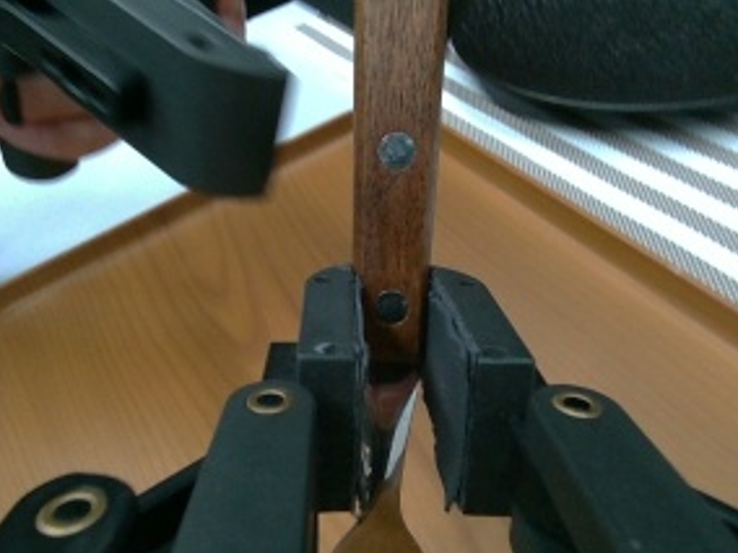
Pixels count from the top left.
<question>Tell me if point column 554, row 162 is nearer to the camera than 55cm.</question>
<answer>Yes.</answer>
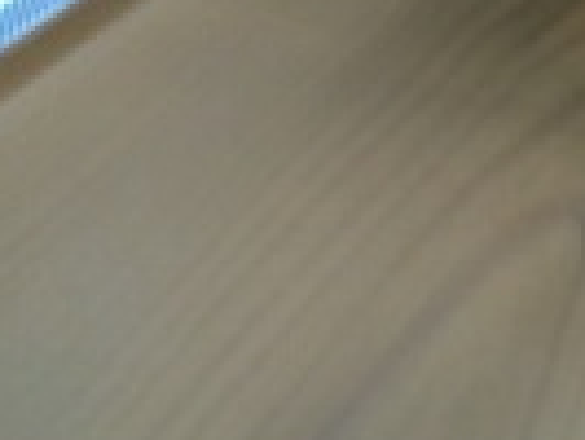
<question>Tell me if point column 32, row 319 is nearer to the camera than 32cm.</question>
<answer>Yes.</answer>
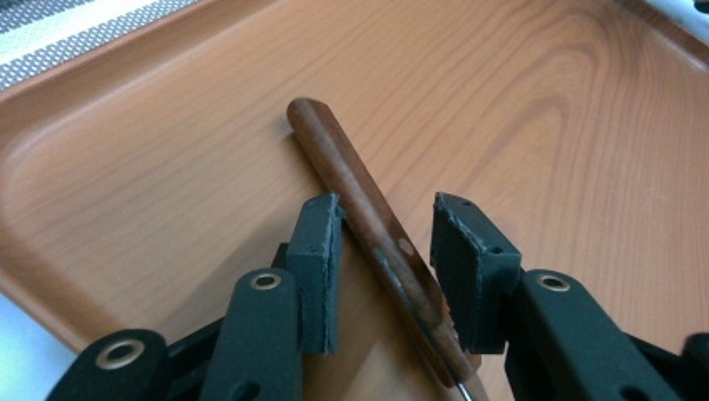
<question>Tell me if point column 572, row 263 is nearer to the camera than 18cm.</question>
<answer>Yes.</answer>
